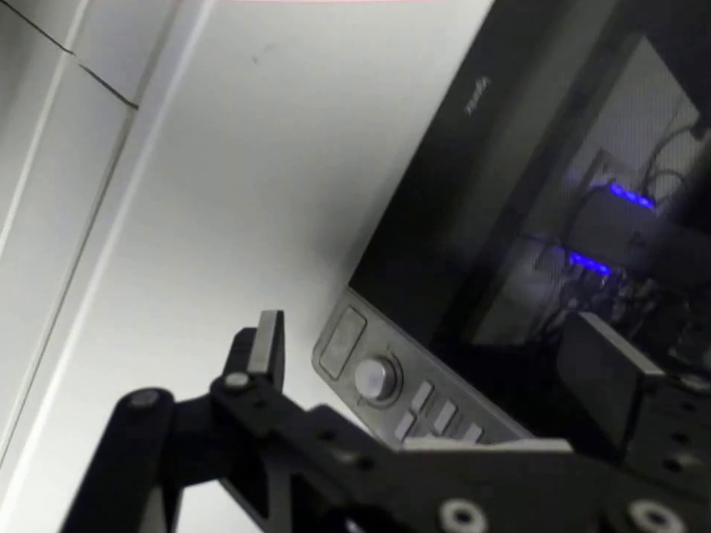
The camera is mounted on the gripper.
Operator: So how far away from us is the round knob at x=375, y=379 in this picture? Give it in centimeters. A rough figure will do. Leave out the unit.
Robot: 41
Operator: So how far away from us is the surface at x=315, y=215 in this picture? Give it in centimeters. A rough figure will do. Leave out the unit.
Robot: 43
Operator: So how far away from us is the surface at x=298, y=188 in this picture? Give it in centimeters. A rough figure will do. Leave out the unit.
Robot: 41
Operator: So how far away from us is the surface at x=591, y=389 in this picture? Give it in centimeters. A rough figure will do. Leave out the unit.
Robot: 15
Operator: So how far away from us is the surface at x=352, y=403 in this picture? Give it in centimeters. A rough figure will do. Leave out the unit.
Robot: 43
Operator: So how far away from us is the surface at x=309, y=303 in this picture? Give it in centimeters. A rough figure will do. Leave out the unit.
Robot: 47
